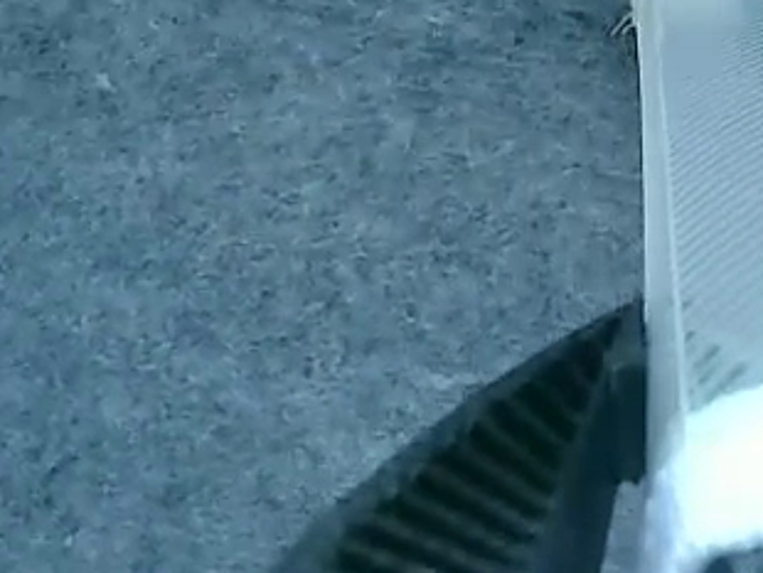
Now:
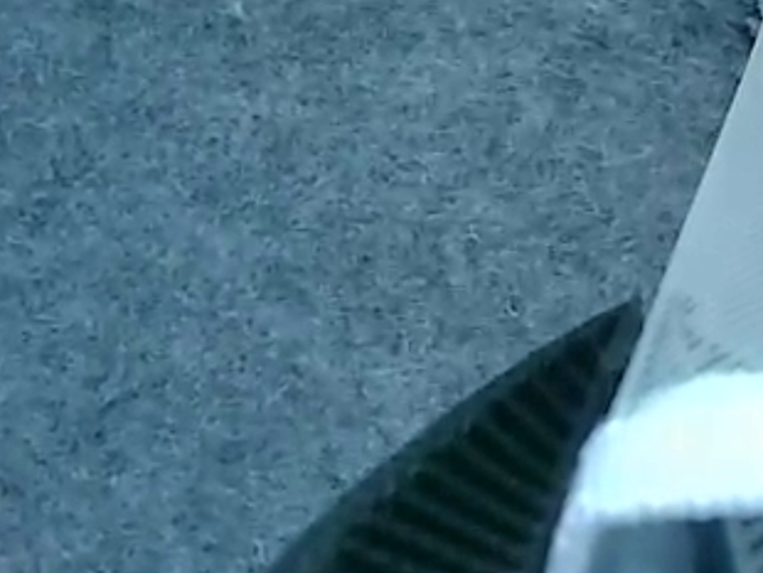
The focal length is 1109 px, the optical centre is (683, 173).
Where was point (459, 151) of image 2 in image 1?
[334, 177]
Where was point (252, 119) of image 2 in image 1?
[136, 182]
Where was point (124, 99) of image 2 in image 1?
[14, 185]
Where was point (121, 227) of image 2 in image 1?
[34, 305]
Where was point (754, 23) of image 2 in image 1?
[587, 7]
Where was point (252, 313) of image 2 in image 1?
[169, 362]
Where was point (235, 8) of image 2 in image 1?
[102, 81]
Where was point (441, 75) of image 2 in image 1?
[305, 109]
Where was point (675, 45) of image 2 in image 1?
[518, 42]
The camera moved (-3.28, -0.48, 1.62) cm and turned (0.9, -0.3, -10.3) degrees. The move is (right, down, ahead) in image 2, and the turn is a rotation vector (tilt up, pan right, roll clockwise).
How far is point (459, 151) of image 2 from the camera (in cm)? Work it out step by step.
Match in image 1: (334, 177)
Lens distortion: small
With the camera's turn undone = (334, 177) rotated by (-0.9, 0.3, 10.3) degrees = (344, 132)
Disparity in x = 344 - 459 = -115 px
Pixels from centre = 344 - 683 = -339 px
Depth = (focal length · move right - pixels from centre · move ahead) / disparity = (1109 · (-3.28) - (-339) · 1.62) / (-115) = (-3637.52 - (-549.18)) / (-115) = -3088.34 / (-115) = 26.9 cm
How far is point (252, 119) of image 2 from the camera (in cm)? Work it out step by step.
Match in image 1: (136, 182)
Lens distortion: small
With the camera's turn undone = (136, 182) rotated by (-0.9, 0.3, 10.3) degrees = (149, 102)
Disparity in x = 149 - 252 = -103 px
Pixels from centre = 149 - 683 = -534 px
Depth = (focal length · move right - pixels from centre · move ahead) / disparity = (1109 · (-3.28) - (-534) · 1.62) / (-103) = (-3637.52 - (-865.08)) / (-103) = -2772.44 / (-103) = 26.9 cm
